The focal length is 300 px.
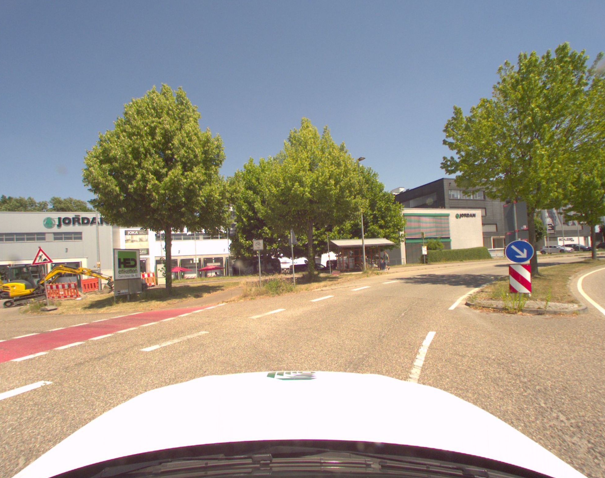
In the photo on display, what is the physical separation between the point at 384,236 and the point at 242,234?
13.7 m

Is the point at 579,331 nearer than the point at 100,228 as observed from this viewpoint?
Yes

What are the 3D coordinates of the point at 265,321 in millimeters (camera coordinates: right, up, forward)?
(-942, -2033, 7296)

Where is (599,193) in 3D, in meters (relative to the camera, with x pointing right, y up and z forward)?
(20.07, 2.94, 21.47)

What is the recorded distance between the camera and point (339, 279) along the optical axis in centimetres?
1753

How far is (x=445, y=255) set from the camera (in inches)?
1361

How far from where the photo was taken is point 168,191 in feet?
39.0

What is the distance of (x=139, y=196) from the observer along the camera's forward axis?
12.5 meters

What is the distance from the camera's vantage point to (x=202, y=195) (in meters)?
13.3

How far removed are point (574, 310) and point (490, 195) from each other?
302 inches

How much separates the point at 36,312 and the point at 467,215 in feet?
149

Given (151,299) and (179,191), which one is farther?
(151,299)

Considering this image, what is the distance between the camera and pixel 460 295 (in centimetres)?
1067

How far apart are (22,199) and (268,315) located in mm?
100392

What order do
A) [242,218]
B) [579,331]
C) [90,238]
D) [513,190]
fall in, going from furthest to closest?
1. [90,238]
2. [242,218]
3. [513,190]
4. [579,331]

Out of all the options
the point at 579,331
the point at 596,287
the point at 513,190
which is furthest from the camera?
the point at 513,190

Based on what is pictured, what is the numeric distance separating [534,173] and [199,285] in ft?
59.6

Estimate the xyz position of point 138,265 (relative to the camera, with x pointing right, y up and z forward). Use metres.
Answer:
(-8.08, -1.31, 14.23)

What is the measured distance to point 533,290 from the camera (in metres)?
9.87

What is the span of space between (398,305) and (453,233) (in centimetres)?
3608

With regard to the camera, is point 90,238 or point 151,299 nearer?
point 151,299

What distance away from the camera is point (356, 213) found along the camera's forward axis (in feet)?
56.8

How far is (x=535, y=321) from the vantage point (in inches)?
252
